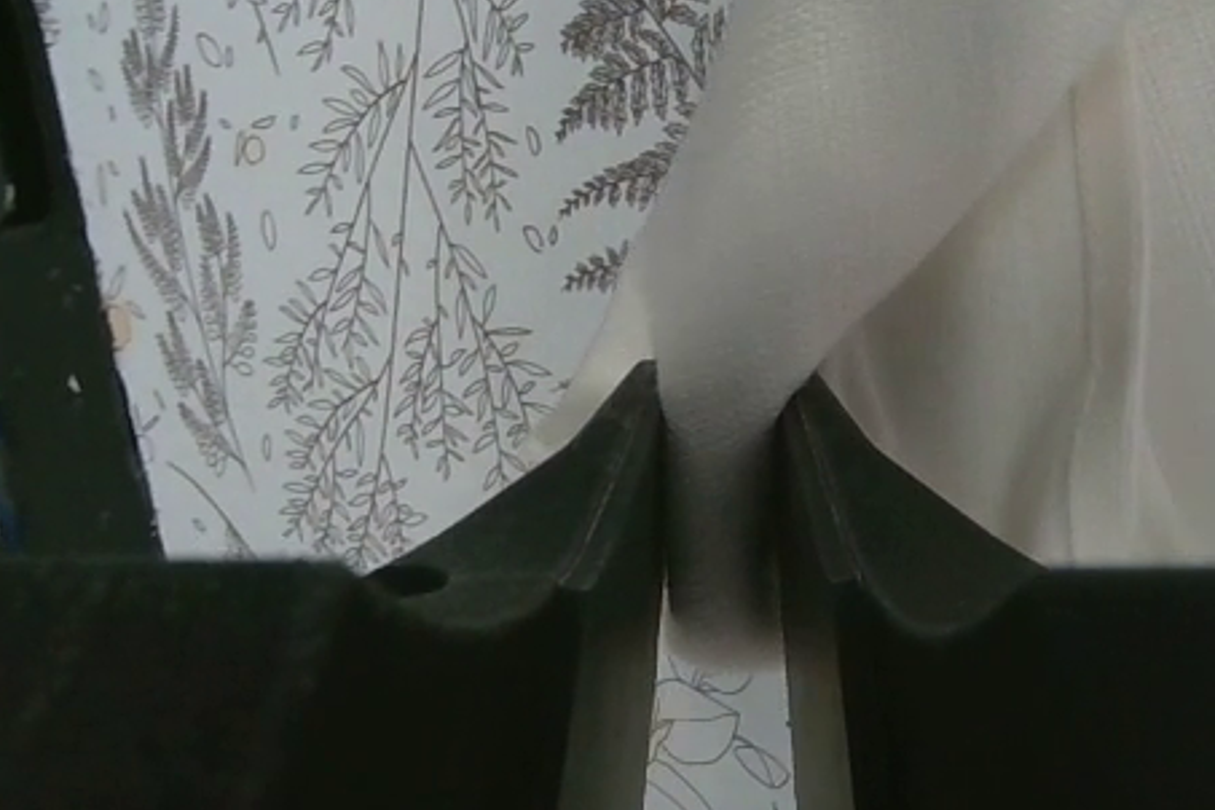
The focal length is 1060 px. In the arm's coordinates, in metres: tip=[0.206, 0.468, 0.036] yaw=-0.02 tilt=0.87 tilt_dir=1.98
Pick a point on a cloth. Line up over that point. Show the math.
Cloth: pixel (1141, 130)
Spot straight below the gripper: (769, 363)
Error right in the image ≈ 0.053 m
Error up in the image ≈ 0.035 m
Image right, in the arm's axes = (cos(yaw), sin(yaw)) = (cos(-0.02), sin(-0.02)) = (1.000, -0.020)
Image up, in the arm's axes = (-sin(yaw), cos(yaw)) = (0.020, 1.000)
Move = error right × image right + error up × image up = 0.053 × (1.000, -0.020) + 0.035 × (0.020, 1.000) = (0.054, 0.034) m
Goal = tip + move = (0.206, 0.468) + (0.054, 0.034) = (0.260, 0.502) m
Distance to move = √(0.054² + 0.034²) = 0.064 m
Lined up before moving (within 0.02 m)? 0.064 ≥ 0.02, so no
